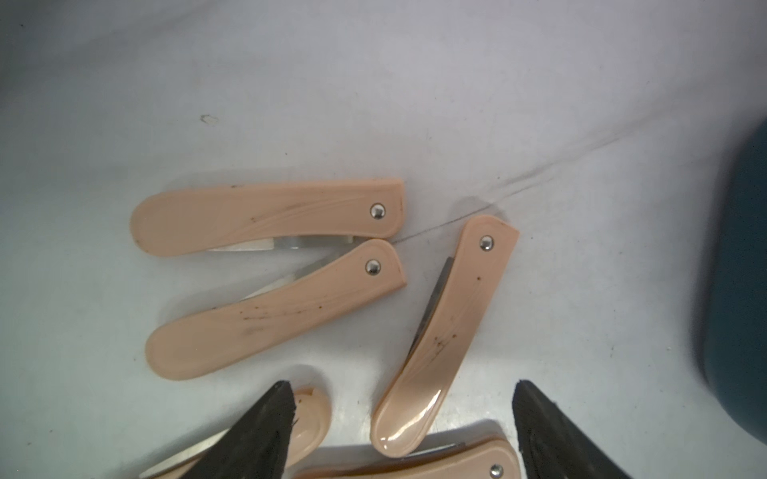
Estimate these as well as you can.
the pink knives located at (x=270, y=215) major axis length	9.9cm
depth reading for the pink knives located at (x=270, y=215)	9.7cm
